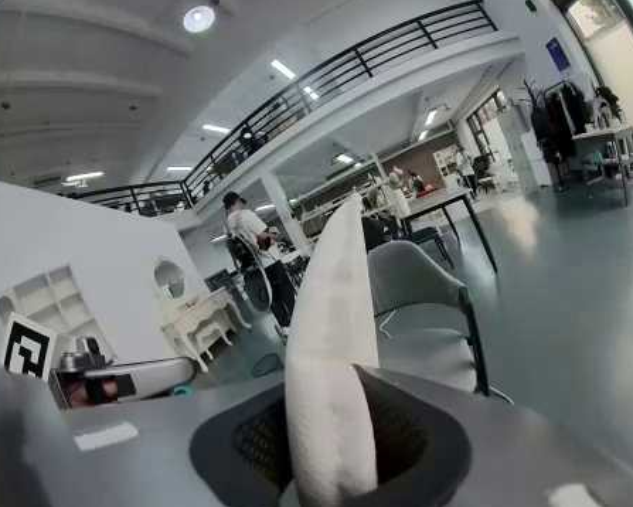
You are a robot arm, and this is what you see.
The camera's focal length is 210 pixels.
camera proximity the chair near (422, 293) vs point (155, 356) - the chair near (422, 293)
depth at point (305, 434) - 0.06m
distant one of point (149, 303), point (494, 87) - point (494, 87)
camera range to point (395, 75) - 2.71m
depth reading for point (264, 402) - 0.07m
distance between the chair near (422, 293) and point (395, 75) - 3.68m
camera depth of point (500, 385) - 0.66m
